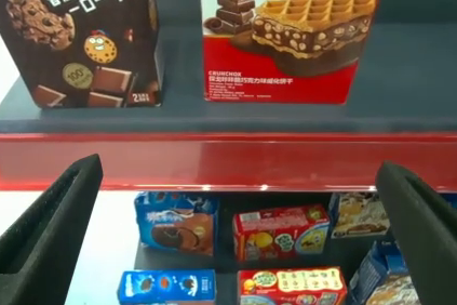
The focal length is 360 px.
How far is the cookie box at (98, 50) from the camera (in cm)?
20.7
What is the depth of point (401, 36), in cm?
29.6
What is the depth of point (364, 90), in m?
0.24
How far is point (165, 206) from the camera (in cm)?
54.6
